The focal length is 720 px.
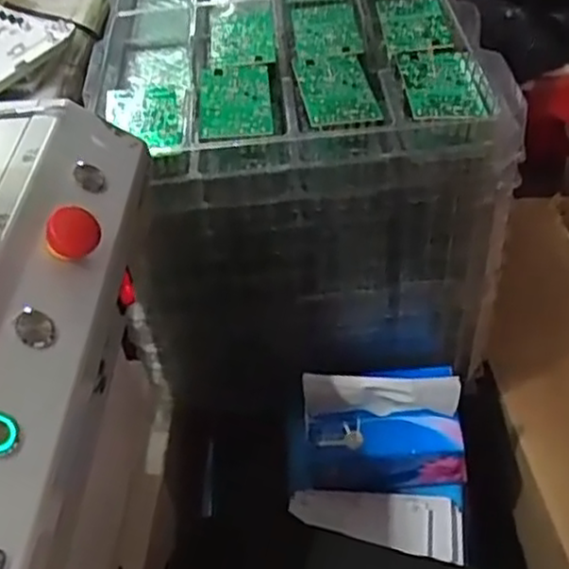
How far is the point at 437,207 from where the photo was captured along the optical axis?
1.980 ft

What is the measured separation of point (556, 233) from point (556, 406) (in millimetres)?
287

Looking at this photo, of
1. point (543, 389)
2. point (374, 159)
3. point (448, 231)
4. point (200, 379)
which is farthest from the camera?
point (543, 389)

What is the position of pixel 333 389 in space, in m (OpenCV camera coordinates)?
(0.046, 0.098, 0.680)

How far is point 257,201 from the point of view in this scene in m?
0.592

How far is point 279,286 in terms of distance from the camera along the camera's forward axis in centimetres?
66.6

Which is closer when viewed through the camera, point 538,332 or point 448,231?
point 448,231

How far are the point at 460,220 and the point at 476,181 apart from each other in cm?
4.6

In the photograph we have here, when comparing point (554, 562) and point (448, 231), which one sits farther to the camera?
point (554, 562)

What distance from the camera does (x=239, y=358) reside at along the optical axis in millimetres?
738

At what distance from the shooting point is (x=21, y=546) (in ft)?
1.021

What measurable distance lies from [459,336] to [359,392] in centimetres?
13.4

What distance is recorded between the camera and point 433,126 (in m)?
0.553

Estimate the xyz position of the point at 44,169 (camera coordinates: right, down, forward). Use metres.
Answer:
(-0.143, -0.069, 0.427)

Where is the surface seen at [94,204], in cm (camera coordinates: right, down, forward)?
(-11.4, -4.9, 43.2)

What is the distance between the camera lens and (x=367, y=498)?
0.720 m

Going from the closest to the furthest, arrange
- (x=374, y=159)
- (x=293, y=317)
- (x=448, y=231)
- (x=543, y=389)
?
(x=374, y=159) → (x=448, y=231) → (x=293, y=317) → (x=543, y=389)

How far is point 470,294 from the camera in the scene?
703 mm

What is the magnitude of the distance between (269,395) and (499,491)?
29.1 centimetres

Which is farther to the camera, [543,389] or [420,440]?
[543,389]

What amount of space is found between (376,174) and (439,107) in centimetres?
7.3

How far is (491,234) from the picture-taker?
2.088 feet

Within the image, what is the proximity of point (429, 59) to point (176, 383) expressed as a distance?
41.9cm
